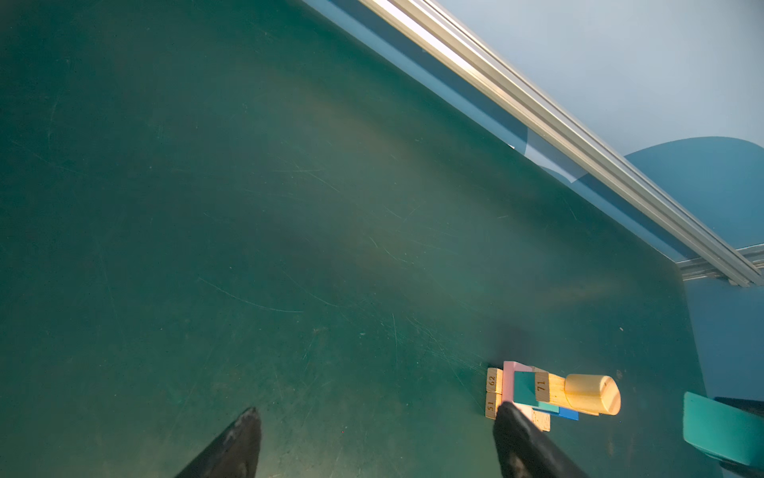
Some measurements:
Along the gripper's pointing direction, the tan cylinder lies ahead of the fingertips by 98 millimetres.
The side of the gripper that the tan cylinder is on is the right.
